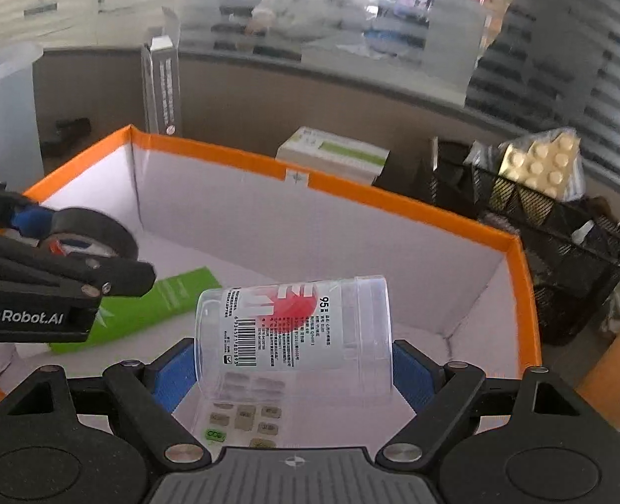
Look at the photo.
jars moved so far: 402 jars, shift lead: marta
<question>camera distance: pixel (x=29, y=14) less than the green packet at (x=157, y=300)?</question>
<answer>nope</answer>
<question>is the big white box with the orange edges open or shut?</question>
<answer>it's open at the top.</answer>
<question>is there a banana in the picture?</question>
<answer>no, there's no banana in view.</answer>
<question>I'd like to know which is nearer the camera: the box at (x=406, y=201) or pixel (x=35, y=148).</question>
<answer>box at (x=406, y=201)</answer>
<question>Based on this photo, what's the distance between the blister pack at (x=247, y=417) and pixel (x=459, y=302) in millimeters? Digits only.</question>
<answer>157</answer>
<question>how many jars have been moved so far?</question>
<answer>402 jars</answer>
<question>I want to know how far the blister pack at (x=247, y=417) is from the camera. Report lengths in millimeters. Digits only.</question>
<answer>185</answer>
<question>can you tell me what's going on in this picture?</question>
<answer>a robot gripper is holding a clear plastic jar with a printed label over a white box with orange edges, with a remote-like thing and a green item inside it.</answer>
